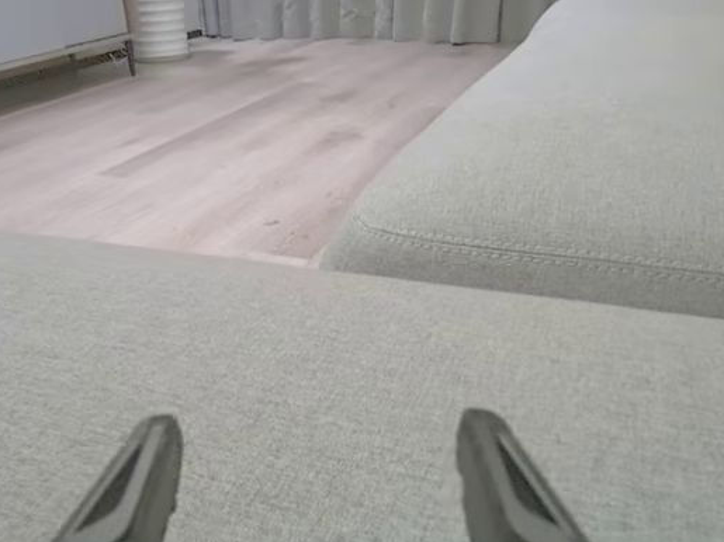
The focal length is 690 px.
the point at (144,325) range from camera	0.26 m.
sensor-to-point at (442,7) distance	3.50 m.
the point at (70,41) observed depth	2.59 m.
depth reading for the point at (672,261)	0.43 m.
direct distance the point at (672,261)–the point at (70,41)	2.63 m.
the point at (287,194) to the point at (442,7) dist	2.27 m.
